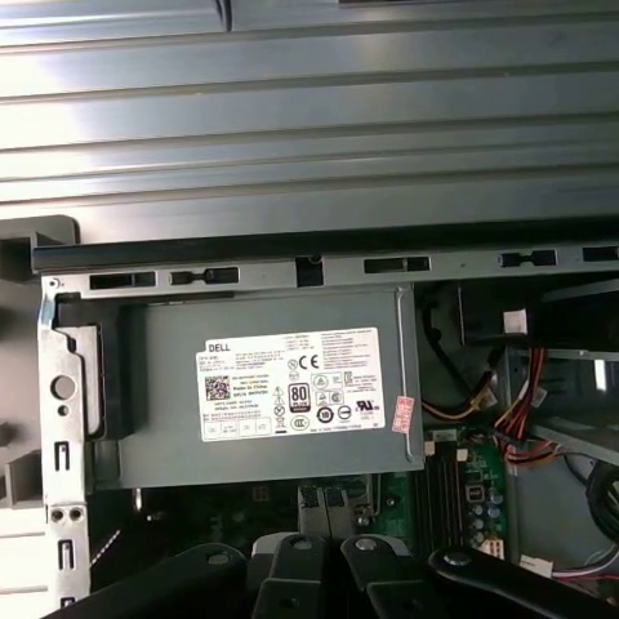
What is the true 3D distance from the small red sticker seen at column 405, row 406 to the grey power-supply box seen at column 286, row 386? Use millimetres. 51 mm
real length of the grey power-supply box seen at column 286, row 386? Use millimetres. 121 mm
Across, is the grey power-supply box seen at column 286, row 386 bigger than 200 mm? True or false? False
